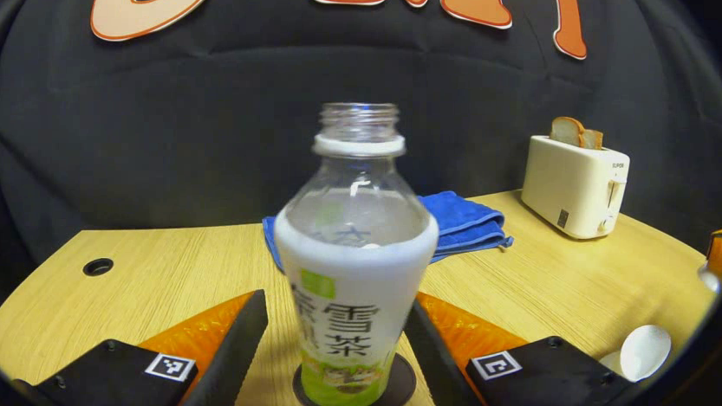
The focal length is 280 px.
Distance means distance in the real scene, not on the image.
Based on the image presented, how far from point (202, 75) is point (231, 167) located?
0.179 meters

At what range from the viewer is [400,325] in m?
0.113

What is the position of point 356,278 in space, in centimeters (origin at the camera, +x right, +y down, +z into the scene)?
(-0.1, 2.7, 8.4)

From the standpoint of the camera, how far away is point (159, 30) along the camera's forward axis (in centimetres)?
26.3

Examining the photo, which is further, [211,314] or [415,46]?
[415,46]

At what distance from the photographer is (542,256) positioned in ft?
0.989

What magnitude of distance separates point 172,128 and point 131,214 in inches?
8.56

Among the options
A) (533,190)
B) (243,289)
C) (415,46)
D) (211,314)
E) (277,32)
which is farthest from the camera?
(533,190)

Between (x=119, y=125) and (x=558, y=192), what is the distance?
2.429 feet

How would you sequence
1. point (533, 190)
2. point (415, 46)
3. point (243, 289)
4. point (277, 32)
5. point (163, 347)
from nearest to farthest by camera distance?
point (163, 347), point (243, 289), point (277, 32), point (415, 46), point (533, 190)

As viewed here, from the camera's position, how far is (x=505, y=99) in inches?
18.24

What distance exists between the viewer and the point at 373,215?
91mm

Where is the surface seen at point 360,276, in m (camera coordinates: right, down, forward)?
(0.000, 0.026, 0.084)

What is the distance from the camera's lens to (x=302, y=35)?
33.9 cm

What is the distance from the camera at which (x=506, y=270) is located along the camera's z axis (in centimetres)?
28.5

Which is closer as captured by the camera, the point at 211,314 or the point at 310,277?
the point at 310,277

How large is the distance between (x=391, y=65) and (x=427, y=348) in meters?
0.432

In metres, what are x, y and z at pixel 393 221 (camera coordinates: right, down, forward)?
(0.011, 0.007, 0.091)

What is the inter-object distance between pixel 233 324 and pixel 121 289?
268mm

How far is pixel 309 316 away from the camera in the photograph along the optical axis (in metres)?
0.102

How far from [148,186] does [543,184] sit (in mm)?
697

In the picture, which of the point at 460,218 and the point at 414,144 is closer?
the point at 460,218

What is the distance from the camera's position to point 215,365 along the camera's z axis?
0.247 ft
